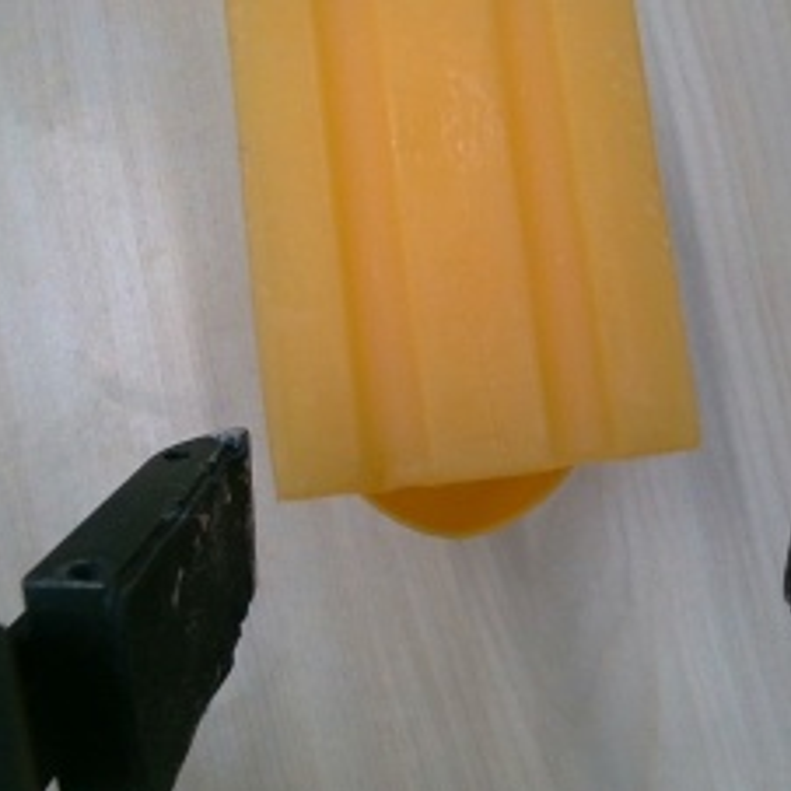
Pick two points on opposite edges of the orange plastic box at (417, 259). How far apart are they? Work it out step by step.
True size ≈ 7.0 cm
Endpoints: (255, 277), (669, 233)
Size in pixels = √((669 − 255)² + (277 − 233)²) = 416 px
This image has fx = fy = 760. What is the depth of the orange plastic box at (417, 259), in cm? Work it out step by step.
Distance = focal length × true size ÷ size in pixels = 760 × 7.0 ÷ 416 = 12.8 cm
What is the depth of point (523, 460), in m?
0.125
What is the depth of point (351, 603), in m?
0.206
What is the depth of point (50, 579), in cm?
6.4
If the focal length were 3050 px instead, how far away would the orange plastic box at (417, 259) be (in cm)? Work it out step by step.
Distance = focal length × true size ÷ size in pixels = 3050 × 7.0 ÷ 416 = 51.3 cm
